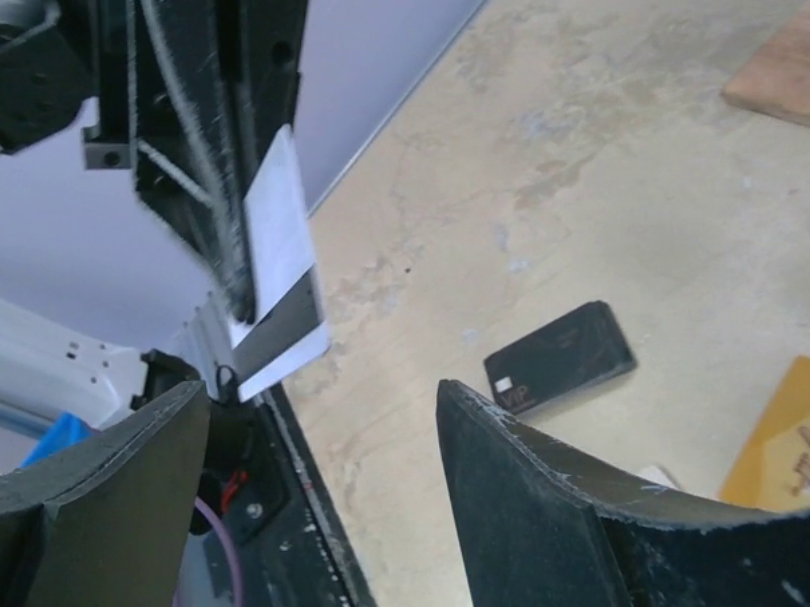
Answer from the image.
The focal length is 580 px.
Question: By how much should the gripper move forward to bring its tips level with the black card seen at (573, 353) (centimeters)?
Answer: 15.3 centimeters.

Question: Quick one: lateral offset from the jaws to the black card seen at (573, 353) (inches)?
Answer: Roughly 6.5 inches to the right.

